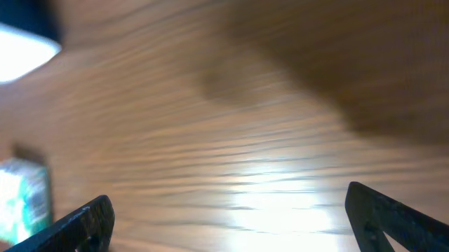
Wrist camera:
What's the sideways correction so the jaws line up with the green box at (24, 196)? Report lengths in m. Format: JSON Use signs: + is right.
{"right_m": -0.178}
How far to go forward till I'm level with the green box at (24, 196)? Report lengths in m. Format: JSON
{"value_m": 0.084}
